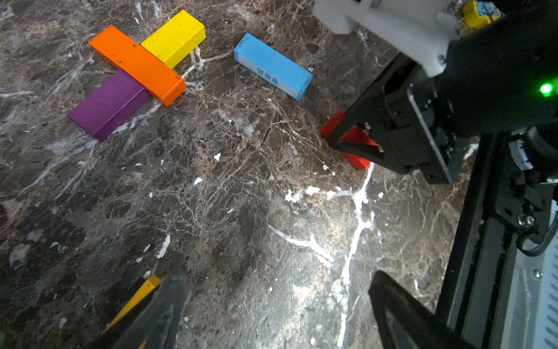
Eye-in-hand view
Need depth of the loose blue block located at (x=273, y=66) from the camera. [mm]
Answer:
212 millimetres
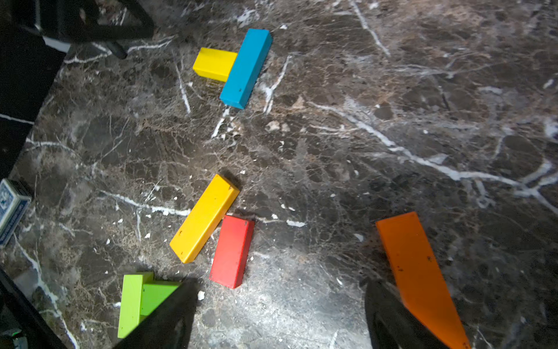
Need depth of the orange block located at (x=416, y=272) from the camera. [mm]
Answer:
144 millimetres
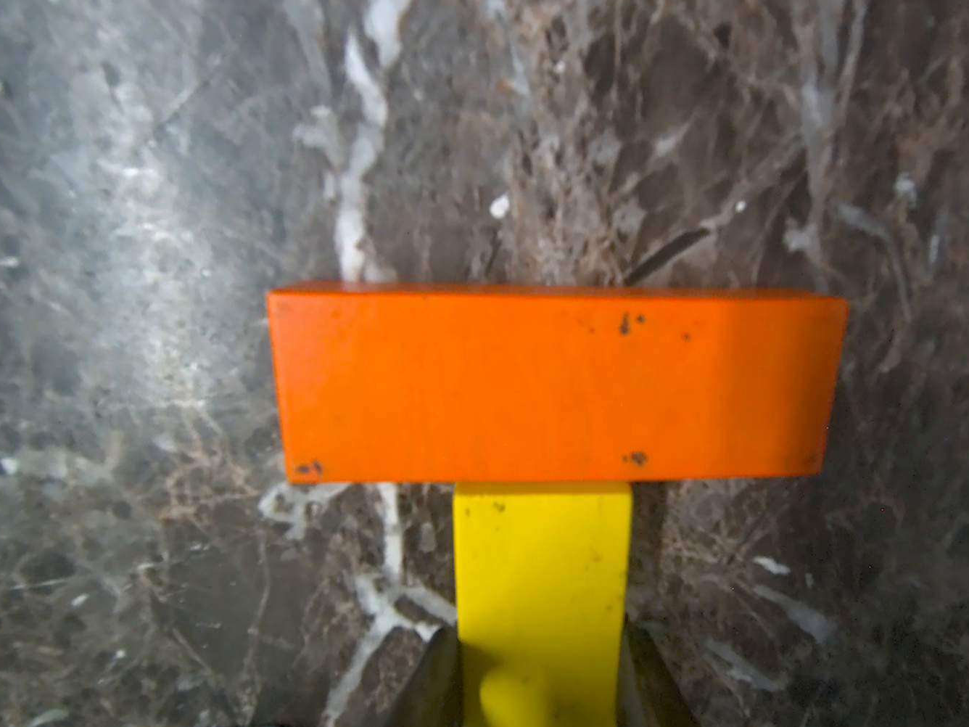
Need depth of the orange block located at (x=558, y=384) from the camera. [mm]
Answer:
76 millimetres
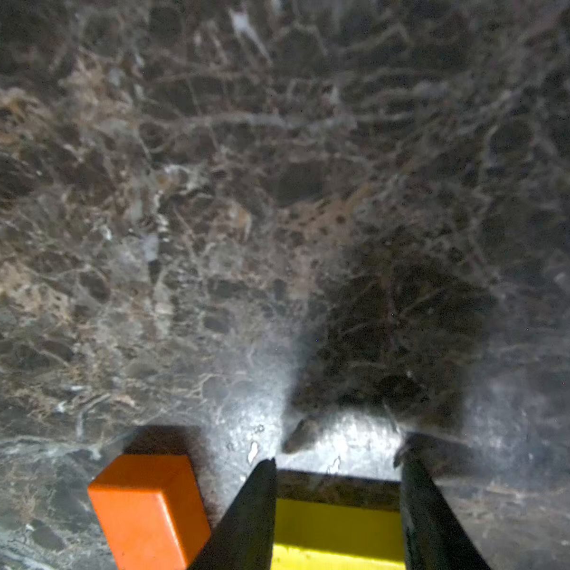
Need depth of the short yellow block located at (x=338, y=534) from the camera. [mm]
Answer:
96 millimetres
